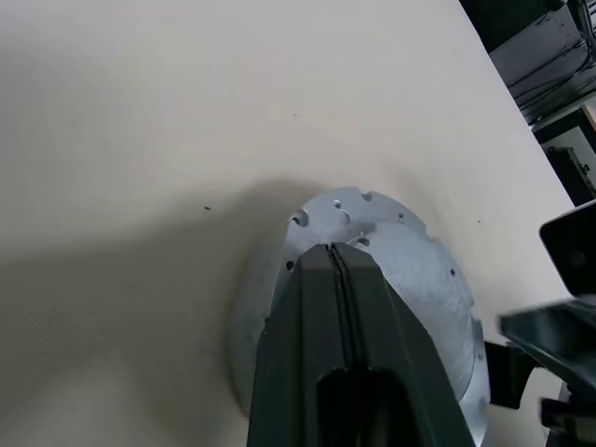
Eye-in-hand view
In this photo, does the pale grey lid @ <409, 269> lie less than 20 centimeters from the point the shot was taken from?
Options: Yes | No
Yes
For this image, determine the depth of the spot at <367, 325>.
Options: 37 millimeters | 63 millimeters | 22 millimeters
63 millimeters
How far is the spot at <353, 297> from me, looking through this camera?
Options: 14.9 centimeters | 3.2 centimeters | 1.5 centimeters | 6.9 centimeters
6.9 centimeters
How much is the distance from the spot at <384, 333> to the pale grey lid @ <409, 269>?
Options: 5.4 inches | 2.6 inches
2.6 inches
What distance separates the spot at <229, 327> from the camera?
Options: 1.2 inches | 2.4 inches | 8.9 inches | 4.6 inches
4.6 inches
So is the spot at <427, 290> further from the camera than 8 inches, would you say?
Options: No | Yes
No
